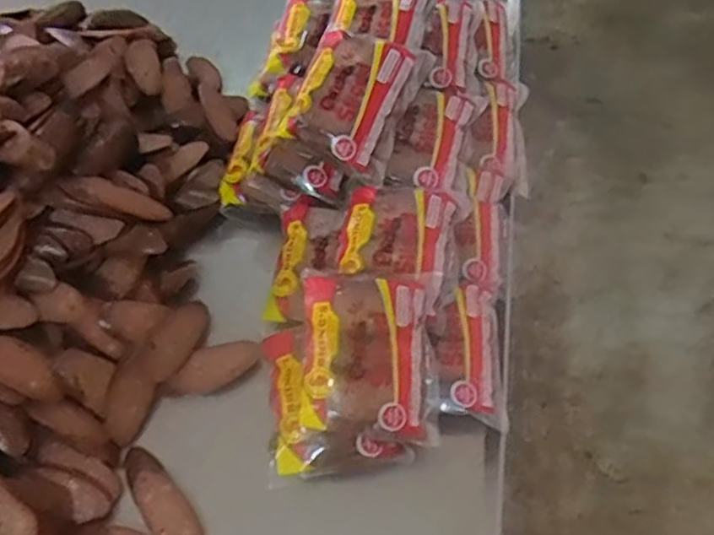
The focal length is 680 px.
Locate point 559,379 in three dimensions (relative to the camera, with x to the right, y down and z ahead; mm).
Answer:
(437, 241, 1455)

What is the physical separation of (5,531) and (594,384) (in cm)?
121.5

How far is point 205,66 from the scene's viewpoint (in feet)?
2.664

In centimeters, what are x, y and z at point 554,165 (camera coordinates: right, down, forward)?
(49.2, -25.3, 168.2)

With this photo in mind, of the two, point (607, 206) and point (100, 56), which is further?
point (607, 206)

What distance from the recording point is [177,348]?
622 mm

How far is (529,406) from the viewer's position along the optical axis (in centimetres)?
142.7

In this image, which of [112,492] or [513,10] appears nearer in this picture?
[112,492]

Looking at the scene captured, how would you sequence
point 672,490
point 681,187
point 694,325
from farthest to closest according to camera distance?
point 681,187, point 694,325, point 672,490

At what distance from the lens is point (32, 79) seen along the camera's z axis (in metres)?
0.632

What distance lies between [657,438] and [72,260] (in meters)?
1.237

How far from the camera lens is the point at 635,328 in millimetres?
1516

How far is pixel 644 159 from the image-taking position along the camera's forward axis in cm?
173.3

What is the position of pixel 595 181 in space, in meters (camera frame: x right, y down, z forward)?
(0.589, -0.212, 1.672)

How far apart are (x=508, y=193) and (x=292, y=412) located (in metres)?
0.319

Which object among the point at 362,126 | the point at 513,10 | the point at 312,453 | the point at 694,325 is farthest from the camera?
the point at 694,325

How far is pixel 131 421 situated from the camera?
60.3 centimetres

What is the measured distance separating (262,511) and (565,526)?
0.859 metres

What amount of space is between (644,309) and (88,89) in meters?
1.286

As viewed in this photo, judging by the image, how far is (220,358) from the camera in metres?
0.632

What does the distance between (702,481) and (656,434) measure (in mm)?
119

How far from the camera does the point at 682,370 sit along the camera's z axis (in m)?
1.470

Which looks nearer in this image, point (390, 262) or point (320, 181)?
point (390, 262)
